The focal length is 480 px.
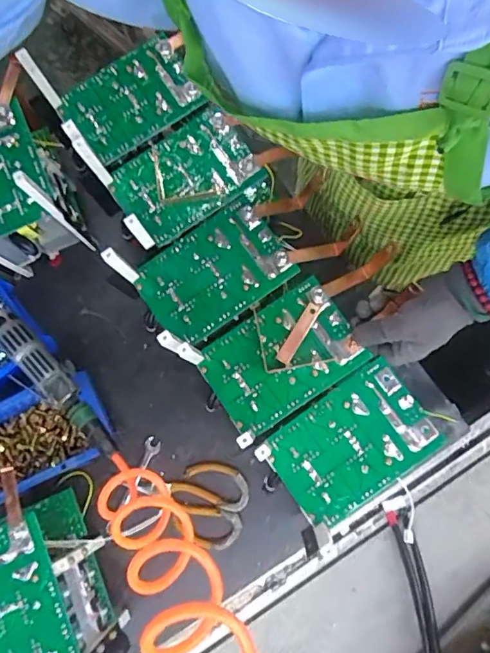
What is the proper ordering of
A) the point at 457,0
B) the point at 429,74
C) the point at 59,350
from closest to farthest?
the point at 457,0 < the point at 429,74 < the point at 59,350

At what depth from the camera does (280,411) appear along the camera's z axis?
1.709ft

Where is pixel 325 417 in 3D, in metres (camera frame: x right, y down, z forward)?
(0.087, 0.098, 0.518)

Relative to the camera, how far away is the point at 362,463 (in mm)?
505

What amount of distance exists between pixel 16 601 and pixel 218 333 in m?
0.351

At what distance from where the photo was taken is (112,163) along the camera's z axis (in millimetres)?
575

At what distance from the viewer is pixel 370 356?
52.7 cm

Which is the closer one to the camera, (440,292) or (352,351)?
(440,292)

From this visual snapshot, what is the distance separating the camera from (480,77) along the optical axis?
0.226 meters

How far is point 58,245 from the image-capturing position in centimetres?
65.0

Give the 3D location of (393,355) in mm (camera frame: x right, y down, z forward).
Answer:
(158, 31, 514)

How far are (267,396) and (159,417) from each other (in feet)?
0.666

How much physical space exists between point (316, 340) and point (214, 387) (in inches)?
4.88

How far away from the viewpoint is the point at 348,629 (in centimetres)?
60.9

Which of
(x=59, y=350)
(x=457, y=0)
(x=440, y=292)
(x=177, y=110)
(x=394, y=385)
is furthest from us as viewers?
(x=59, y=350)

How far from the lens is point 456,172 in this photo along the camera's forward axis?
303 millimetres

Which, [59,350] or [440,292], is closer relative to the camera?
[440,292]

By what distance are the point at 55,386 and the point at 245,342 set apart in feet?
0.762

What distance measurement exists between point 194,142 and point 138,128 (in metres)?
0.072

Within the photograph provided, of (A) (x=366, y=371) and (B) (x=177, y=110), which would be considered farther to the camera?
(B) (x=177, y=110)

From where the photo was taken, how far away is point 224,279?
21.60 inches

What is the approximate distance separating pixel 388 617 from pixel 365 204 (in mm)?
510

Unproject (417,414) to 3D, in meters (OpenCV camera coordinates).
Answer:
(0.182, 0.093, 0.508)
